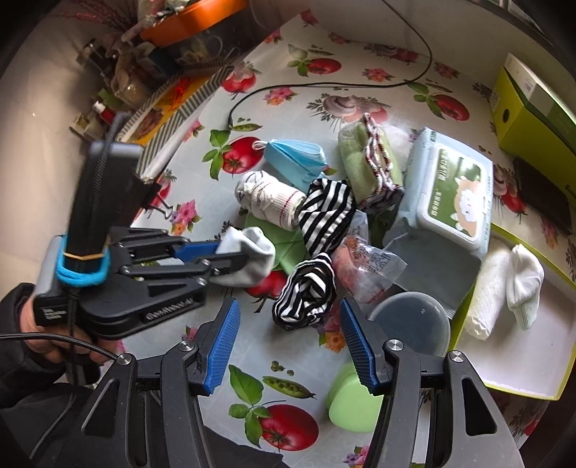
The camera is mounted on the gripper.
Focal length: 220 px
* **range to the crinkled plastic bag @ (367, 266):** 17.5 centimetres
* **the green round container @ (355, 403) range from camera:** 12.7 centimetres
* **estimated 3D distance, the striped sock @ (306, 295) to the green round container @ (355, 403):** 10.4 centimetres
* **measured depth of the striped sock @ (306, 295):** 19.5 centimetres
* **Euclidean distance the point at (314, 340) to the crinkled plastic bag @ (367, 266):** 9.1 centimetres
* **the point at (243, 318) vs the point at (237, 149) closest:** the point at (243, 318)
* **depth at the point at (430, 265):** 15.7 centimetres
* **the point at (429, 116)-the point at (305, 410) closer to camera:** the point at (305, 410)
